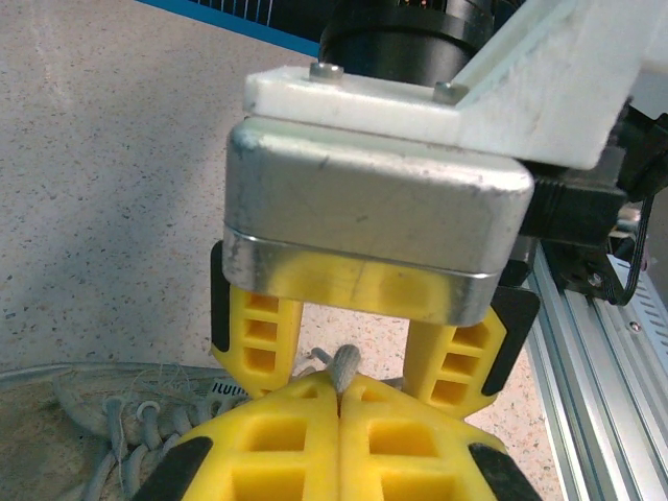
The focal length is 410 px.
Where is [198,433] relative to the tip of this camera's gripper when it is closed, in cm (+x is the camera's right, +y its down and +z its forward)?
(-2.3, -0.4, -2.7)

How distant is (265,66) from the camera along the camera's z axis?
52.8cm

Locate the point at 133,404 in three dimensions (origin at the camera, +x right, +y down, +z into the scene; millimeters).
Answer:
(-85, 65, 171)

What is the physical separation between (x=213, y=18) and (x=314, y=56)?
0.173m

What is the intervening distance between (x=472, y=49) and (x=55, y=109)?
0.383 metres

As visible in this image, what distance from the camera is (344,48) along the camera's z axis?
12.7cm

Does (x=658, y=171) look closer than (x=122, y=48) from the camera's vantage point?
Yes

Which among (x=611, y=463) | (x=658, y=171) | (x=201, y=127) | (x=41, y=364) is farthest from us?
(x=201, y=127)

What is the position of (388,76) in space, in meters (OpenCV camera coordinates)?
(0.016, -0.051, 0.119)

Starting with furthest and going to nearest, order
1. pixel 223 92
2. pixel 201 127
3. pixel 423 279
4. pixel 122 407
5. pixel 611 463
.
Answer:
pixel 223 92, pixel 201 127, pixel 611 463, pixel 122 407, pixel 423 279

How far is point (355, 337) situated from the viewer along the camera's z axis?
28.3 cm

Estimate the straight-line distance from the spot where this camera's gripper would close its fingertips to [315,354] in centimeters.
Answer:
16.3

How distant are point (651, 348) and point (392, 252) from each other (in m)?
0.410

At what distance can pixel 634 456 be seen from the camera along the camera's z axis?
27.7 centimetres

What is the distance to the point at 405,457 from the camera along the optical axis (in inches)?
2.38

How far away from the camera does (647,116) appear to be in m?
0.322

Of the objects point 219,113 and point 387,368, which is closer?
point 387,368

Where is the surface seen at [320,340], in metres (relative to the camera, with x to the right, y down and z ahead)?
(-0.009, 0.061, 0.274)

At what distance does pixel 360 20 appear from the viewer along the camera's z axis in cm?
12.3

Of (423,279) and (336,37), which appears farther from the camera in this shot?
(336,37)

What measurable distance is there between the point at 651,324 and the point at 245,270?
44.3 centimetres

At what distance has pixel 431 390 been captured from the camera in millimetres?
132

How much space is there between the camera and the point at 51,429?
0.555 ft

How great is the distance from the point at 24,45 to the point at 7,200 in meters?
0.238

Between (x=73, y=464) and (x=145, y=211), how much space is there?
0.627 ft

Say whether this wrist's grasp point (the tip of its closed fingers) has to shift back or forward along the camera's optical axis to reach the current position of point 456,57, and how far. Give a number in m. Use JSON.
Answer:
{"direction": "forward", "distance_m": 0.028}

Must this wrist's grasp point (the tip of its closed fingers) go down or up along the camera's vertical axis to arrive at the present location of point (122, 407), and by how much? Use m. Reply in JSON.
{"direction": "down", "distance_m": 0.032}
